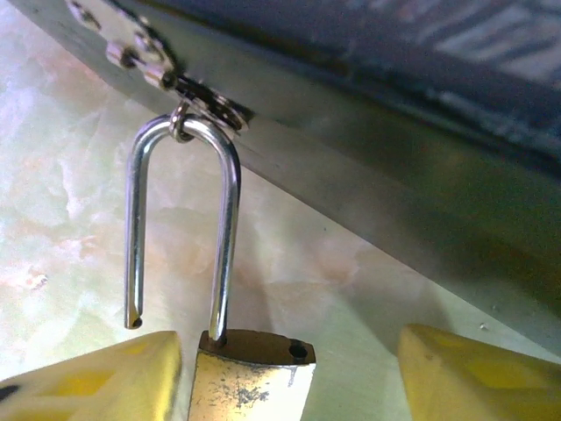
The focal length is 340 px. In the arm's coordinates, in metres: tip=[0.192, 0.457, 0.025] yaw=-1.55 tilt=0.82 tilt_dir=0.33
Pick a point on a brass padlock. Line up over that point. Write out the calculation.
Brass padlock: pixel (252, 374)
Spot straight below the gripper: (289, 344)
Gap right in the image ~ -0.005 m
Gap up in the image ~ -0.007 m
Image right, in the arm's axes = (cos(yaw), sin(yaw)) = (cos(-1.55), sin(-1.55)) = (0.021, -1.000)
Image up, in the arm's axes = (-sin(yaw), cos(yaw)) = (1.000, 0.021)
Move = gap right * image right + gap up * image up = -0.005 * (0.021, -1.000) + (-0.007) * (1.000, 0.021) = (-0.007, 0.005) m
New position = tip + move = (0.192, 0.457) + (-0.007, 0.005) = (0.185, 0.462) m
Length of the move = sqrt((-0.007)**2 + 0.005**2) = 0.009 m
Lined up to begin with (within 0.02 m)? 0.009 < 0.02, so yes
